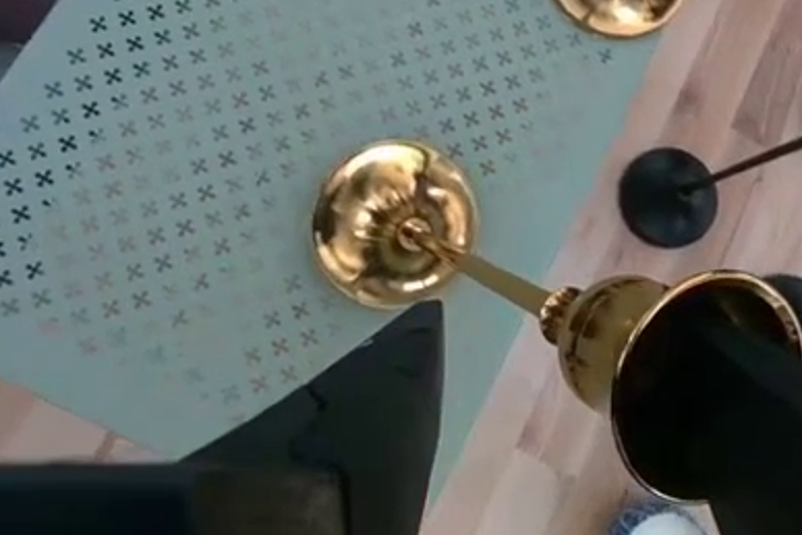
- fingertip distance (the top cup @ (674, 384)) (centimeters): 2.0
